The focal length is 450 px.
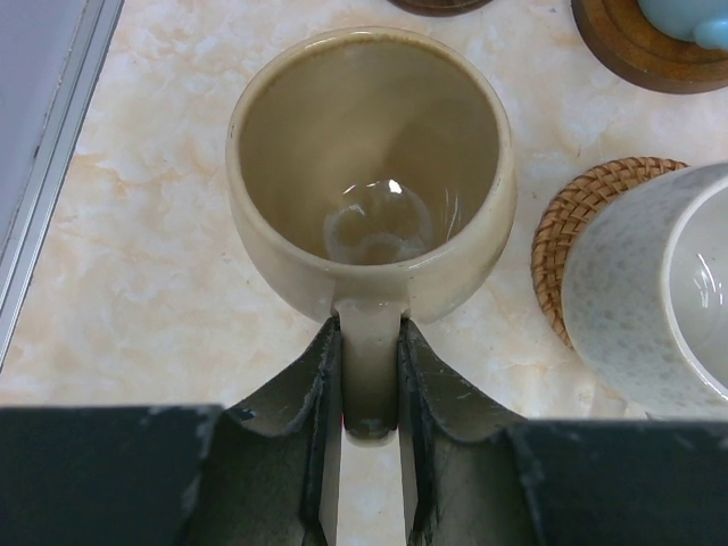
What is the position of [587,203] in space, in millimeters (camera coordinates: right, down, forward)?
(106, -34, 215)

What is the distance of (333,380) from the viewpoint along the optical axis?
0.099 metres

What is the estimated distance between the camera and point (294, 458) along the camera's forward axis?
4.7cm

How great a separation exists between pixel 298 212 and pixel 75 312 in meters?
0.151

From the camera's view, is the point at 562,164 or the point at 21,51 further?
the point at 21,51

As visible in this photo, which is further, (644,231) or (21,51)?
(21,51)

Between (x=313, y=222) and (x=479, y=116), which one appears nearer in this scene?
(x=479, y=116)

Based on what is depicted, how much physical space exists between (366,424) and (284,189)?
0.092m

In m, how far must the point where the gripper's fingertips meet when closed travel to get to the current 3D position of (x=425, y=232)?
0.064

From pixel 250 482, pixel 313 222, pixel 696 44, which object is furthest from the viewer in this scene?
pixel 696 44

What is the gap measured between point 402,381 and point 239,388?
14.3 cm

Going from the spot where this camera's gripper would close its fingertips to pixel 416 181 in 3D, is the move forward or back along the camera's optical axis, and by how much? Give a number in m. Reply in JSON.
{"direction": "forward", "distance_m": 0.037}

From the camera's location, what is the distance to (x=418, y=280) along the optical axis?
129mm

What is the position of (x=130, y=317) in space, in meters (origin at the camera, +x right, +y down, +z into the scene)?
(-0.128, 0.023, 0.235)

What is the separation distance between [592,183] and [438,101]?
107mm

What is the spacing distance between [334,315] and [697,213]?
0.148 meters

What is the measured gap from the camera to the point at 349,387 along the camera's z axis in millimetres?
122

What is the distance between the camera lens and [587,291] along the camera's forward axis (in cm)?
15.9

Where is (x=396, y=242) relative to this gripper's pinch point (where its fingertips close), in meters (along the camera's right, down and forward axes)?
(0.011, -0.033, 0.049)

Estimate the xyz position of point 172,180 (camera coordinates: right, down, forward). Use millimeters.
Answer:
(-107, -51, 239)

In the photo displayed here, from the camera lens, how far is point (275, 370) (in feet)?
0.744

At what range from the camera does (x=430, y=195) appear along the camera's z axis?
0.186m

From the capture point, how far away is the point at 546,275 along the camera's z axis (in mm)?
213

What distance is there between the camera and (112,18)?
25.3cm

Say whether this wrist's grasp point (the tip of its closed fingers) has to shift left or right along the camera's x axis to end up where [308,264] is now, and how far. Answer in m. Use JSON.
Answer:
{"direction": "left", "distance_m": 0.018}

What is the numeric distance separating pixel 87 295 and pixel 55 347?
0.033 m

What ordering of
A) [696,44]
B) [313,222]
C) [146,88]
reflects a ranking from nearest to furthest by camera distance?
[313,222] < [696,44] < [146,88]
